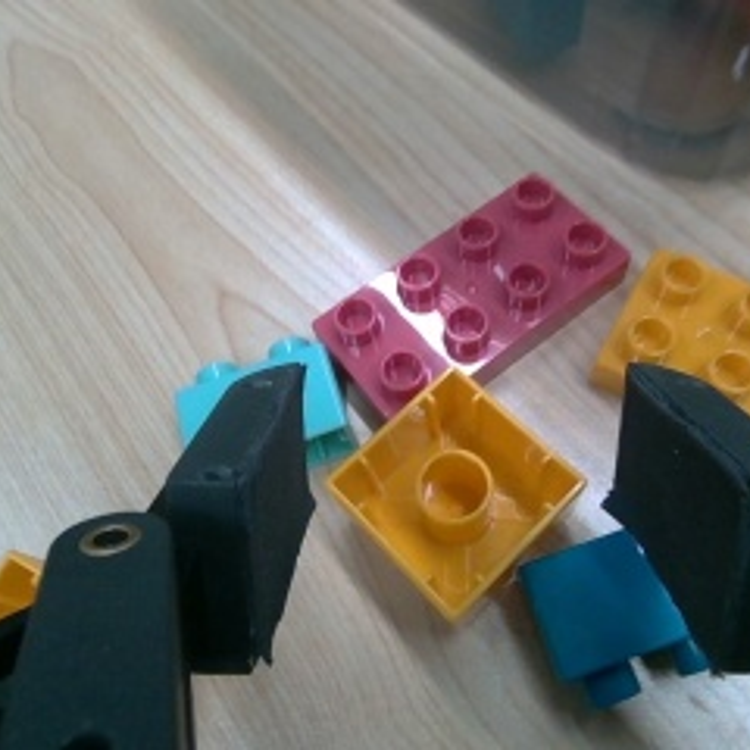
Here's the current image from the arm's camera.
[request] To bring the orange studded brick @ 698,329 into the middle of the view after focusing on the light teal brick @ 323,401, should I tell the operator to pan left or right?
[reply] right
[request] If the light teal brick @ 323,401 were mistakenly moved to exactly where the orange studded brick @ 698,329 is, would it shift to the right or left?
[reply] right
